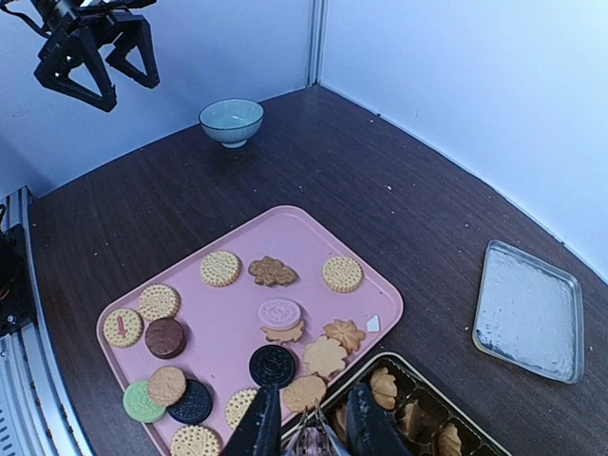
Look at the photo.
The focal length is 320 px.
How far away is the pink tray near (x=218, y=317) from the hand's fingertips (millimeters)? roughly 264 millimeters
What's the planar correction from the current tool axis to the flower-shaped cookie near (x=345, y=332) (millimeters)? right 36 millimeters and down 144 millimeters
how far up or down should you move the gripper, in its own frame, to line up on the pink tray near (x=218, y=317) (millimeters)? down 138 millimeters
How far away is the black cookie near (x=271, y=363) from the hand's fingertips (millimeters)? roughly 222 millimeters
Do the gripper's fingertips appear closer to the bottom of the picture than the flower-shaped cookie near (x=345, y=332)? yes
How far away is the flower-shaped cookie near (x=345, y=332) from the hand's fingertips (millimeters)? roughly 240 millimeters
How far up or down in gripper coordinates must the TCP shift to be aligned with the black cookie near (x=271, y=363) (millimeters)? down 155 millimeters
